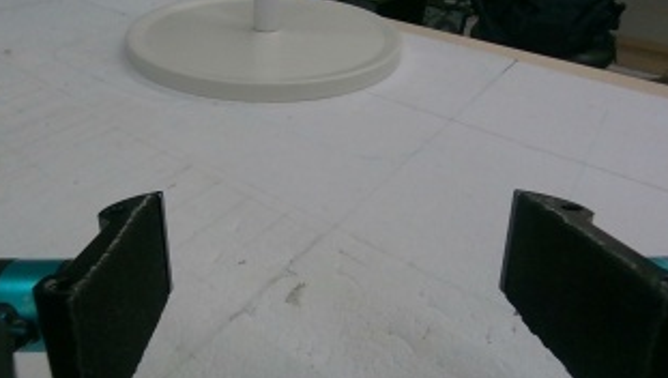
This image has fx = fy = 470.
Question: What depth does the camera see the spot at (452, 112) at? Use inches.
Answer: 11.5 inches

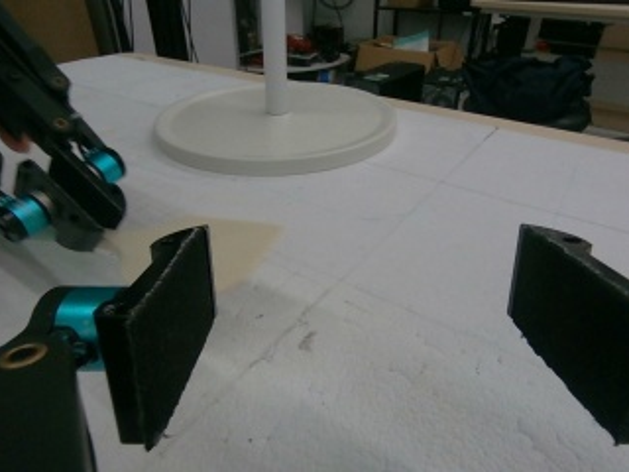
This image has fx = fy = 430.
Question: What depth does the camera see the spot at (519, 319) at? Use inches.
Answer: 4.0 inches

